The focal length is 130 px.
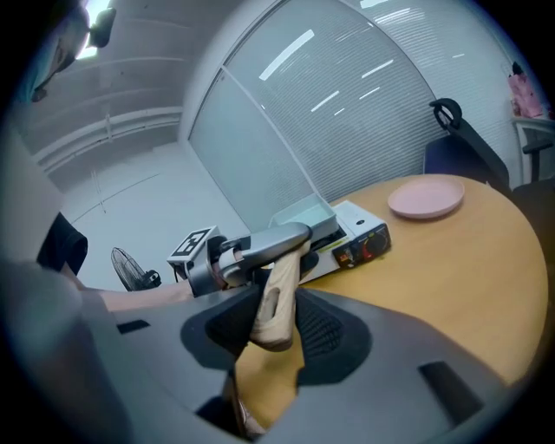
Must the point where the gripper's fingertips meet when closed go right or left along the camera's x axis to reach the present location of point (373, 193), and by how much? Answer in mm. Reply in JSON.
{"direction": "right", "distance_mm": 473}

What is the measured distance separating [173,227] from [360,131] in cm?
197.1

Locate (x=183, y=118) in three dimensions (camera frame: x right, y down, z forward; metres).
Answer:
(-1.329, -1.450, 1.312)

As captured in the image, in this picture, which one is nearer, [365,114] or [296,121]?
[365,114]

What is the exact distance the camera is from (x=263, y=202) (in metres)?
1.385

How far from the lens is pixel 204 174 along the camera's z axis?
1621mm

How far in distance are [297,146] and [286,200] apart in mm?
496

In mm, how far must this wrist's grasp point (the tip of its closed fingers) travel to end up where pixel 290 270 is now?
21

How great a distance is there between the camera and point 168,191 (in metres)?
1.355

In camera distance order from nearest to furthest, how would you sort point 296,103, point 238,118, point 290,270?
point 290,270 < point 296,103 < point 238,118

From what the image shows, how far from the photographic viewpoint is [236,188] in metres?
1.485

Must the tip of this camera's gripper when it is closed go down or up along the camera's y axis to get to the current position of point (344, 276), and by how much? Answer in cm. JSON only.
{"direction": "down", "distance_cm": 7.7}

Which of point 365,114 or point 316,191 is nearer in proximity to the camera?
point 365,114

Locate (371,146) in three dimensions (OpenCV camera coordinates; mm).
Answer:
(603, -483, 675)

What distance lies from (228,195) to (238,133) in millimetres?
768

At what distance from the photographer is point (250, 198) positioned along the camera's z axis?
56.93 inches

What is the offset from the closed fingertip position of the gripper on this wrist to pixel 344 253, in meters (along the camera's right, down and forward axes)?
(0.154, 0.018, 0.162)

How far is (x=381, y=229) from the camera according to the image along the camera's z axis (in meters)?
0.240

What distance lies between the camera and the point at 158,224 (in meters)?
1.211

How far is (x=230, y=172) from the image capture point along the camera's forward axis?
140.0cm

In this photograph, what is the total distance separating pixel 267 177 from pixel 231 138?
56.3 cm

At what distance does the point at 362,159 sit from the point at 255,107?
95.0cm

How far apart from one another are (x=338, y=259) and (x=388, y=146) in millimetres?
863

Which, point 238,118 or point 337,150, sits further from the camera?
point 238,118

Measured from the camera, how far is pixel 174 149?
1.524 meters

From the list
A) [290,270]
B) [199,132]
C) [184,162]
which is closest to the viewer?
[290,270]

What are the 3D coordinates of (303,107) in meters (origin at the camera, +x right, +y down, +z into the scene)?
(0.176, -0.807, 0.750)
